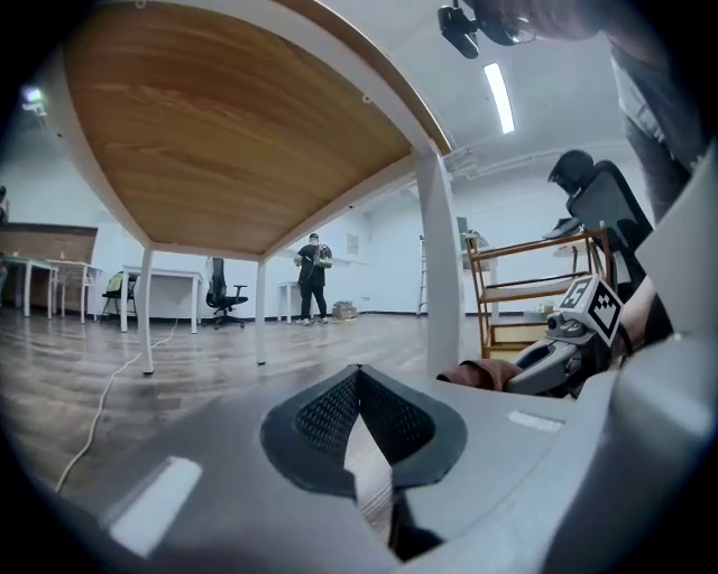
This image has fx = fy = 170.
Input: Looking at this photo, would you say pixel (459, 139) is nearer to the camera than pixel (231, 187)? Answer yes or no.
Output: no
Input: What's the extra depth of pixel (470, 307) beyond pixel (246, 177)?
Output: 269 centimetres
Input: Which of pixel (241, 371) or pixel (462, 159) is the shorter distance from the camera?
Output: pixel (241, 371)
